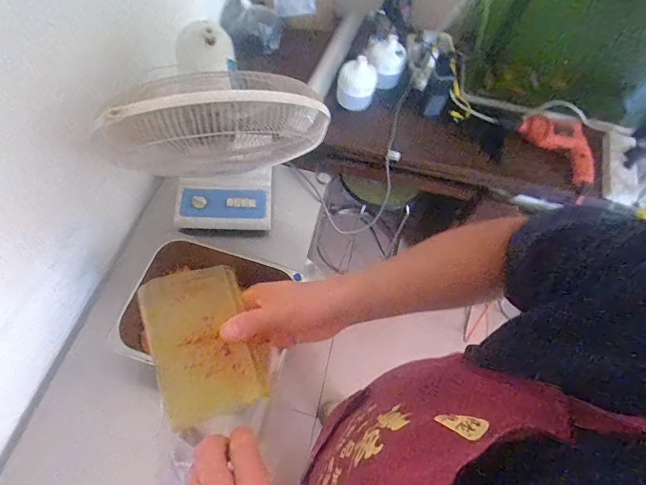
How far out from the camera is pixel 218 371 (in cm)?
32.9

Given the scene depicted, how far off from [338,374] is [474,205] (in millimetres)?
736

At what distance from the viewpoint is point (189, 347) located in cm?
32.9

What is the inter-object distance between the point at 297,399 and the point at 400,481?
3.891 feet

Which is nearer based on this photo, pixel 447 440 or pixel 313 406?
pixel 447 440

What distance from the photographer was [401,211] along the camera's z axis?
1.36m

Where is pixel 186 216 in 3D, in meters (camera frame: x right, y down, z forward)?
(-0.333, -0.064, 0.930)

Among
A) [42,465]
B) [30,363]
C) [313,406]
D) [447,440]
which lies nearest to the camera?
[447,440]

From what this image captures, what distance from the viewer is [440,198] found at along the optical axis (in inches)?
48.57

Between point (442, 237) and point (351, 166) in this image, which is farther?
point (351, 166)

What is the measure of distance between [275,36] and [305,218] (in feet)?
1.95

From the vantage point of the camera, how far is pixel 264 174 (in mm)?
1011

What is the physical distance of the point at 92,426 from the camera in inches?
29.12

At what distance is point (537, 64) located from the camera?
4.390ft

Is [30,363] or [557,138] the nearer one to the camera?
[30,363]

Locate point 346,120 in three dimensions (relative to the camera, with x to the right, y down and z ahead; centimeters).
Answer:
(6.5, -34.8, 113.5)

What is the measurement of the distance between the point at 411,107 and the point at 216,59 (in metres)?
0.67

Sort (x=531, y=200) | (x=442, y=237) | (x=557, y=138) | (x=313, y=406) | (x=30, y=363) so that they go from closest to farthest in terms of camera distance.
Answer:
(x=442, y=237)
(x=30, y=363)
(x=557, y=138)
(x=531, y=200)
(x=313, y=406)

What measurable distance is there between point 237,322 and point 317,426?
3.937 feet

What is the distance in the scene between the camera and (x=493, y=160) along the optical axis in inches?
45.96

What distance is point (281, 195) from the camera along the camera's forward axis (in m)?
1.14

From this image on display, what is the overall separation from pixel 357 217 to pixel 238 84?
1276mm

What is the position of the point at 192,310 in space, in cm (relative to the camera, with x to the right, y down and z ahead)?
(-11.7, 6.0, 34.3)
